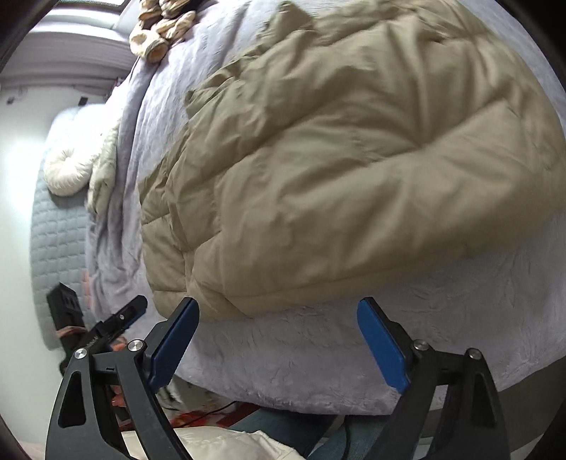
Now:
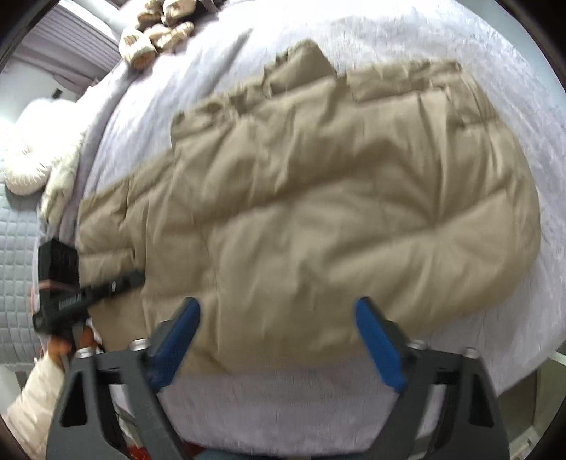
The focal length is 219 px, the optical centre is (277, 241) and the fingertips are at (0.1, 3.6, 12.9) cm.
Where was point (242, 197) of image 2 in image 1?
[234, 147]
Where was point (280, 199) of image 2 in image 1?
[264, 143]
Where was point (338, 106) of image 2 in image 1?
[305, 50]
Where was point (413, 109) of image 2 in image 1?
[379, 34]
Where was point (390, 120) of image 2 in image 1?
[355, 49]
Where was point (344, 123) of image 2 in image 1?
[310, 63]
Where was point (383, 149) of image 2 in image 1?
[347, 77]
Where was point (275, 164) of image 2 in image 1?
[256, 113]
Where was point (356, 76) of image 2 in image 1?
[323, 20]
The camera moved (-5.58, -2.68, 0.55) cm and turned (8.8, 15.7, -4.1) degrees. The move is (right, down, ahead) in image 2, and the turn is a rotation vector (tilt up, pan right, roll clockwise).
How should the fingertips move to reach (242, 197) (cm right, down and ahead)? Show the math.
Same point in image 1: (234, 147)
Lens distortion: small
Corrected for the turn = (234, 147) rotated by (-8.8, -15.7, 4.1) degrees = (177, 173)
Parallax in x = 177 - 242 = -65 px
Pixels from centre = 177 - 277 = -100 px
Depth = (focal length * move right - pixels from centre * move ahead) / parallax = (219 * (-5.58) - (-100) * 0.55) / (-65) = (-1222.02 - (-55)) / (-65) = -1167.02 / (-65) = 18.0 cm
Right of the camera = (x - centre x) * depth / focal length = (242 - 277) * 18.0 / 219 = -2.9 cm
Down from the camera = (y - centre y) * depth / focal length = (197 - 241) * 18.0 / 219 = -3.6 cm
Offset = (right, down, depth) - fingertips = (-2.9, -3.6, 18.0) - (0.1, 3.6, 12.9) = (-3.0, -7.2, 5.1) cm
Between the fingers? no
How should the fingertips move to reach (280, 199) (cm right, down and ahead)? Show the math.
Same point in image 1: (264, 143)
Lens distortion: small
Corrected for the turn = (264, 143) rotated by (-8.8, -15.7, 4.1) degrees = (210, 175)
Parallax in x = 210 - 280 = -70 px
Pixels from centre = 210 - 277 = -67 px
Depth = (focal length * move right - pixels from centre * move ahead) / parallax = (219 * (-5.58) - (-67) * 0.55) / (-70) = (-1222.02 - (-36.85)) / (-70) = -1185.17 / (-70) = 16.9 cm
Right of the camera = (x - centre x) * depth / focal length = (280 - 277) * 16.9 / 219 = 0.2 cm
Down from the camera = (y - centre y) * depth / focal length = (199 - 241) * 16.9 / 219 = -3.2 cm
Offset = (right, down, depth) - fingertips = (0.2, -3.2, 16.9) - (0.1, 3.6, 12.9) = (0.1, -6.8, 4.0) cm
Between the fingers? no
